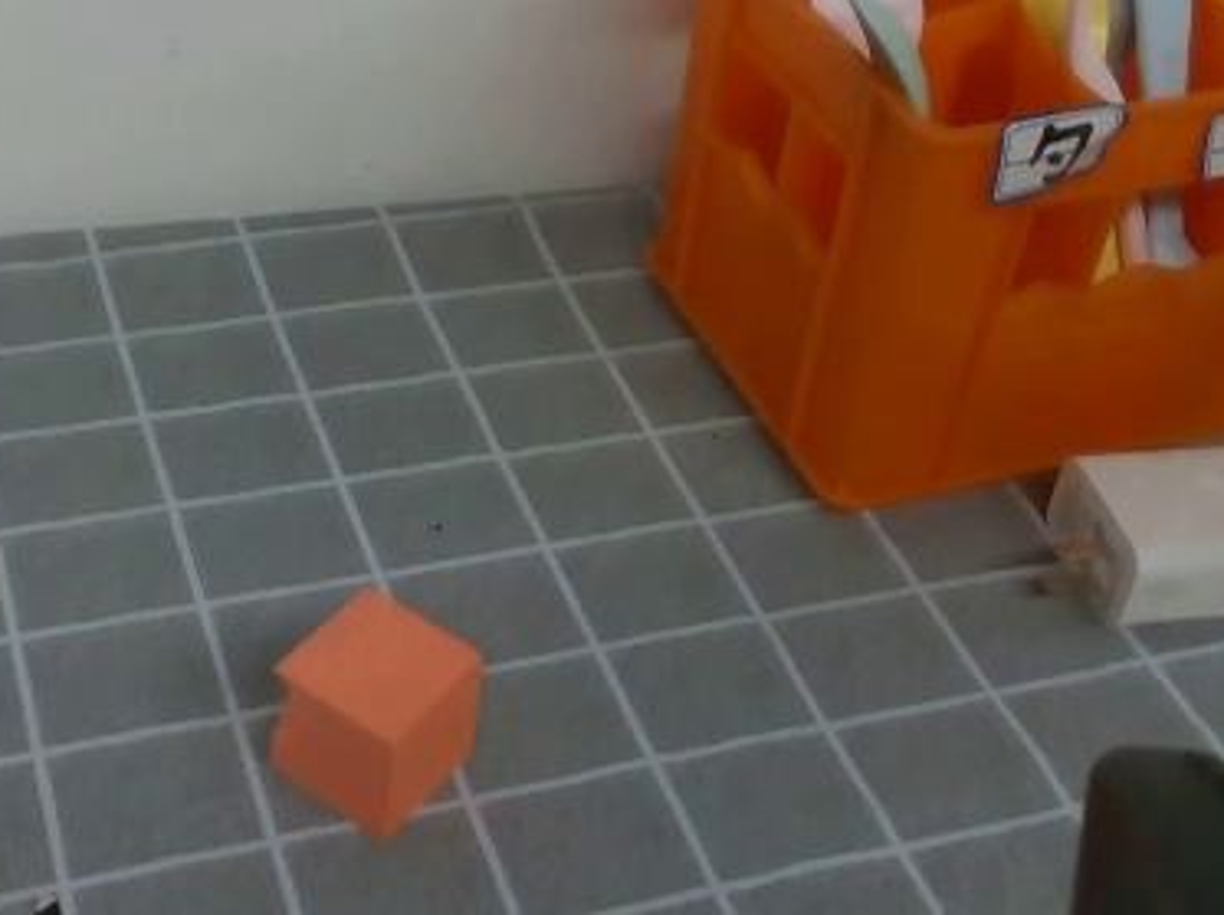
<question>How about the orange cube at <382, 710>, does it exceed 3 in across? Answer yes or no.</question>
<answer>no</answer>
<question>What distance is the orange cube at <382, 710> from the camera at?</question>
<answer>Roughly 18.4 in from the viewpoint.</answer>
